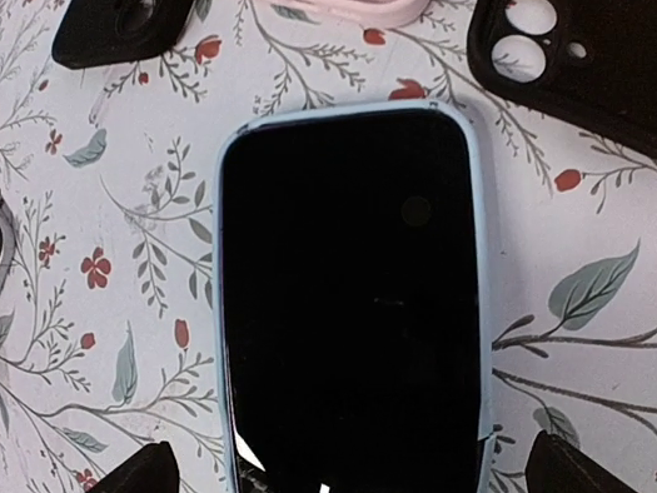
Which half of a mirrored copy of this photo contains the part of the black case at pixel x=640, y=10, left or right?
Left.
Rotate the picture 90 degrees clockwise: which edge, top or bottom, is the black case at pixel x=640, y=10 now closer to?
Bottom.
